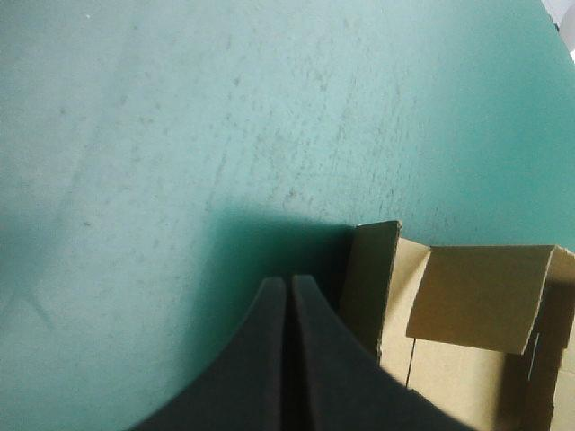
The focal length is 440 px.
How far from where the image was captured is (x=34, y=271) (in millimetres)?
191

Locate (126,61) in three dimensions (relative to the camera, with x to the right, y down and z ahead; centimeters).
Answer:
(-7.6, -6.4, 21.6)

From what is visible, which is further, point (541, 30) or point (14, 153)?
point (541, 30)

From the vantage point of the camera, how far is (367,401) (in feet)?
0.211

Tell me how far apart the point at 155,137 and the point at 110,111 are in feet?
0.081

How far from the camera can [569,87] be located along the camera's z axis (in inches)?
25.23

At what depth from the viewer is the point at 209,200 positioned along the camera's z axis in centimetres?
24.8

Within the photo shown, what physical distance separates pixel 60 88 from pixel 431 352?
33.0 centimetres

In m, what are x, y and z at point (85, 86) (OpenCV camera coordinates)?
(-0.090, -0.049, 0.204)

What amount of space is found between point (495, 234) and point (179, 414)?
494mm

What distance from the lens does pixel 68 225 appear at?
0.200 metres

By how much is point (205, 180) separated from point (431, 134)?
0.241 metres

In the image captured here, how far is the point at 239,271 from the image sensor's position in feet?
0.860

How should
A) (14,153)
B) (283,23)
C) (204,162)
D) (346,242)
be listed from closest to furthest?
(14,153) < (204,162) < (283,23) < (346,242)

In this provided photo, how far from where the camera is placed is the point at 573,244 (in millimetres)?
663

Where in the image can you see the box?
[467, 306]

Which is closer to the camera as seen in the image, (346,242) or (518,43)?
(346,242)

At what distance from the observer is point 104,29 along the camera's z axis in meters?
0.209
